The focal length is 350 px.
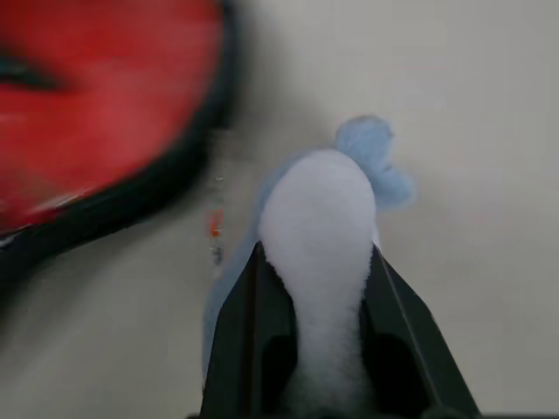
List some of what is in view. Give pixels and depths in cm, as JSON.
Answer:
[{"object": "small pale pouch", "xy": [319, 227], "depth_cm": 6.8}]

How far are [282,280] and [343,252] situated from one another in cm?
1.3

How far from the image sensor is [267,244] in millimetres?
73

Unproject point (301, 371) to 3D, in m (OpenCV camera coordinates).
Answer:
(0.005, 0.029, 0.061)

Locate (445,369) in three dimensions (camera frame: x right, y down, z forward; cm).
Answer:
(2.8, 2.6, 5.6)

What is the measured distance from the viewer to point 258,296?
6.4 centimetres

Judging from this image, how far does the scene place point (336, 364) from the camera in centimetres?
6.0

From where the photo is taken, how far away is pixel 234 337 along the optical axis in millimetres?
59

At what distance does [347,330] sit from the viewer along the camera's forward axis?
6.2cm

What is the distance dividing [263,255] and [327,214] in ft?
0.056

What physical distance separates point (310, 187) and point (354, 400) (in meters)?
0.041

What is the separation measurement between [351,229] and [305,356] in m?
0.025

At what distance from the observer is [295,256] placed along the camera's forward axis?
2.64 inches

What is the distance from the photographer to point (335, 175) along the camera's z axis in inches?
2.91

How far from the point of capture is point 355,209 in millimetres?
71
